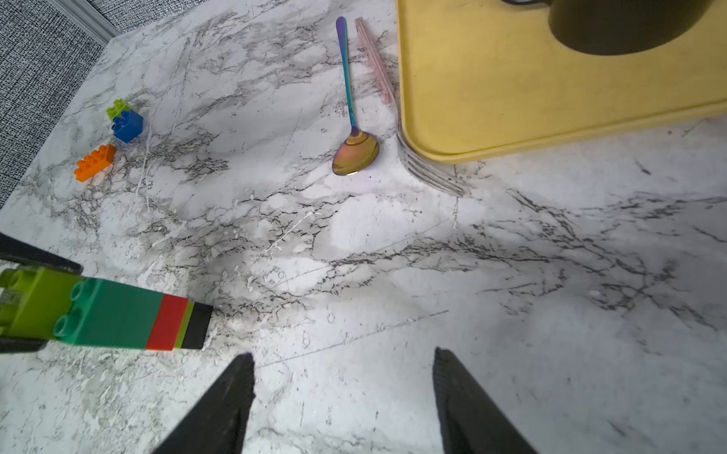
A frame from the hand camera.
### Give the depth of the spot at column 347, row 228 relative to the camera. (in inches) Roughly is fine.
9 in.

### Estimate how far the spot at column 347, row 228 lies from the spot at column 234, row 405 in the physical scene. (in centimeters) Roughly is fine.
15 cm.

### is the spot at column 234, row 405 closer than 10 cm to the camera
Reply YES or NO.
YES.

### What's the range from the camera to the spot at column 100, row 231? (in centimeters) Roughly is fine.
34 cm.

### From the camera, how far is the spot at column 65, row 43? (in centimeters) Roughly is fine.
58 cm.

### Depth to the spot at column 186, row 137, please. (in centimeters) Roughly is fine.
34 cm.

